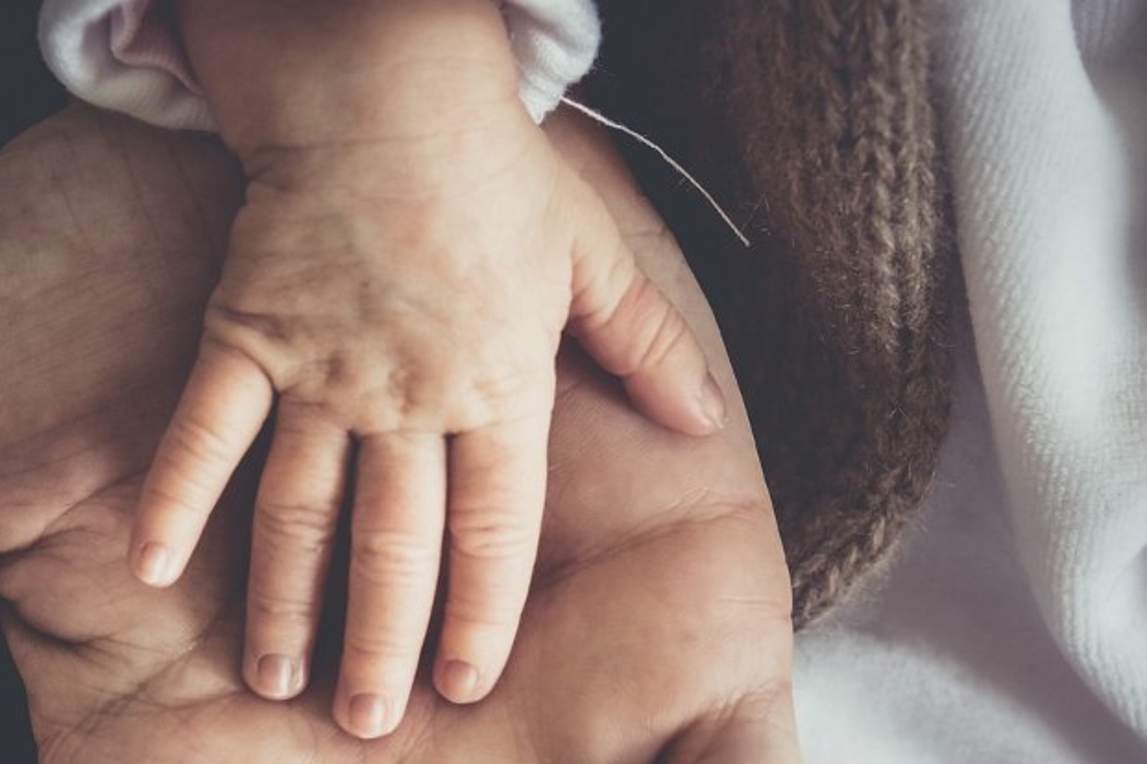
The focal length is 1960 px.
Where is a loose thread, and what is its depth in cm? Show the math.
Location: (662, 154)
Endpoints: (560, 96), (747, 237)
Span in the image = sqrt((747 - 560)^2 + (237 - 96)^2) = 234 px
Physical span: about 2.7 cm
Depth = focal length * physical span / span in the image = 1960 * 2.7 / 234 = 22.6 cm
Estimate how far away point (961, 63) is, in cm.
21.2
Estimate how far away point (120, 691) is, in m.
0.22
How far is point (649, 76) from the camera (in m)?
0.24
